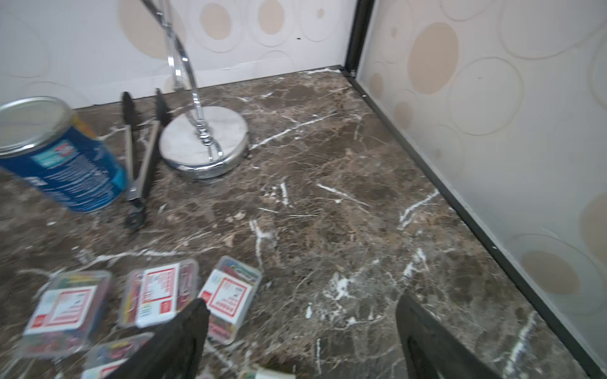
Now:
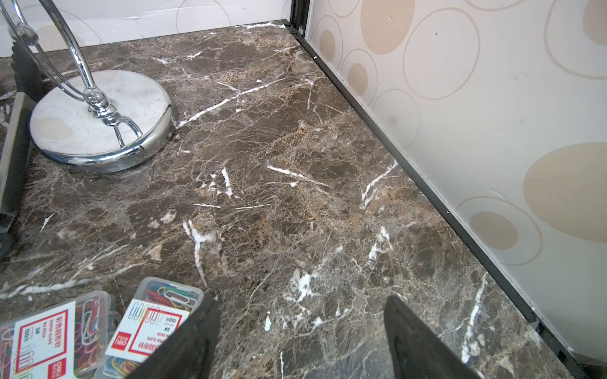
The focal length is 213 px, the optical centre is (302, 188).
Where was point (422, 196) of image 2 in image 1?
[462, 225]
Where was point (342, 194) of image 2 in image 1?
[382, 214]
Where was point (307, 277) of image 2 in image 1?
[345, 280]
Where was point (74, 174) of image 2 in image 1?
[181, 177]
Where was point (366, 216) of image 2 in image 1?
[403, 236]
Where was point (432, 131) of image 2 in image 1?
[477, 165]
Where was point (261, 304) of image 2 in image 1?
[304, 295]
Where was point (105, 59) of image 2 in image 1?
[206, 98]
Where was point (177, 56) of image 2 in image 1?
[254, 95]
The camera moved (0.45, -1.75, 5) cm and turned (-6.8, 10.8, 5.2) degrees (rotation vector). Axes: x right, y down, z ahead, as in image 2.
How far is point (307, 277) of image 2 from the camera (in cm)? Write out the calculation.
Same point in image 1: (345, 280)
Lens distortion: small
With the camera's turn undone = (345, 280) rotated by (6.8, -10.8, -5.2) degrees = (310, 247)
Disparity in y = 247 − 277 = -30 px
Pixels from centre = 247 − 188 = 59 px
Depth = (focal length × move down − pixels from centre × move ahead) / disparity = (213 × (-1.75) − 59 × 5) / (-30) = (-372.75 − 295) / (-30) = -667.75 / (-30) = 22.3 cm
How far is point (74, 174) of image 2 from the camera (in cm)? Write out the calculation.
Same point in image 1: (181, 177)
Lens distortion: small
With the camera's turn undone = (181, 177) rotated by (6.8, -10.8, -5.2) degrees = (117, 163)
Disparity in x = 117 − 74 = 43 px
Pixels from centre = 117 − 302 = -185 px
Depth = (focal length × move right − pixels from centre × move ahead) / disparity = (213 × 0.45 − (-185) × 5) / 43 = (95.85 − (-925)) / 43 = 1020.85 / 43 = 23.7 cm
